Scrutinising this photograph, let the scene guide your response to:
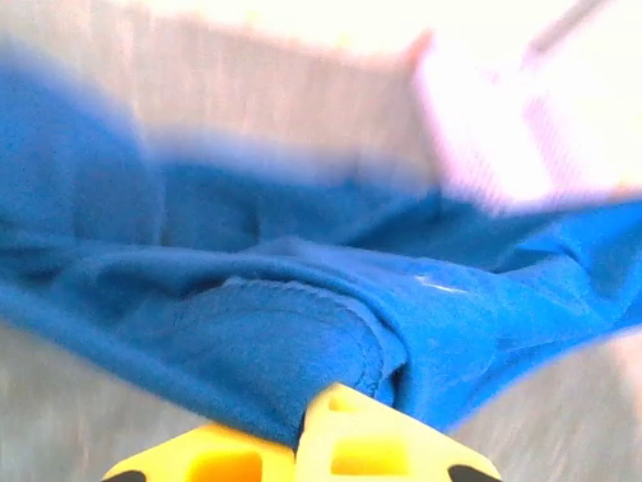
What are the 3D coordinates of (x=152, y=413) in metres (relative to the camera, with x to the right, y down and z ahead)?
(-0.113, 0.116, 0.332)

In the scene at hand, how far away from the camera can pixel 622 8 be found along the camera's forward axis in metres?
0.751

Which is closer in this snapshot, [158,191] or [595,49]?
[158,191]

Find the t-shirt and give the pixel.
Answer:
(271,327)

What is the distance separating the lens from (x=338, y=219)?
1.519 ft

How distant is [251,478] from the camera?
72 mm

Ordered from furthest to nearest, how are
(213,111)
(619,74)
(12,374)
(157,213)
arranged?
(619,74) > (213,111) > (157,213) > (12,374)

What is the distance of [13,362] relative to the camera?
301mm

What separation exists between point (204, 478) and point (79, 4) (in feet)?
1.719

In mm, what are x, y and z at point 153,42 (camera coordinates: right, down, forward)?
(-171, -203, 495)

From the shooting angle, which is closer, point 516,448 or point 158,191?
point 158,191

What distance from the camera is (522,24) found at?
0.803 metres

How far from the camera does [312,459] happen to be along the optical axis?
0.212 ft

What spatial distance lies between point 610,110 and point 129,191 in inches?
28.18

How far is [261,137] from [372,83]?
0.238 metres

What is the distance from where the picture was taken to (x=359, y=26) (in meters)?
0.698

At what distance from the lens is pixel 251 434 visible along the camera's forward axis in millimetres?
75

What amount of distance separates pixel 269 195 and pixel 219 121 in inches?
4.10
